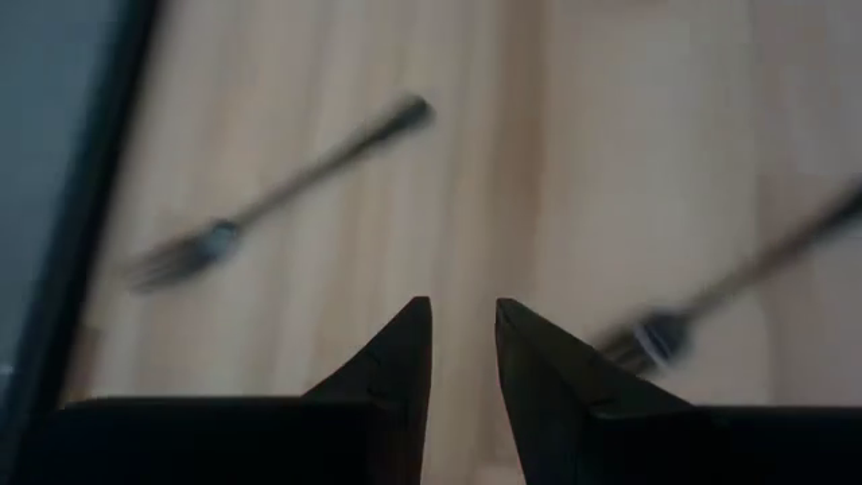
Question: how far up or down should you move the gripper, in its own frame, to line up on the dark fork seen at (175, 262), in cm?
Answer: The up/down move of the end effector in its own frame that lines it up with the dark fork seen at (175, 262) is 4.4 cm down.

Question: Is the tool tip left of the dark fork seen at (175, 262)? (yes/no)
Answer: no

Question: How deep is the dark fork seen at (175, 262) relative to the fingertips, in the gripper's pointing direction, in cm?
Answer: The dark fork seen at (175, 262) is 14.8 cm ahead.

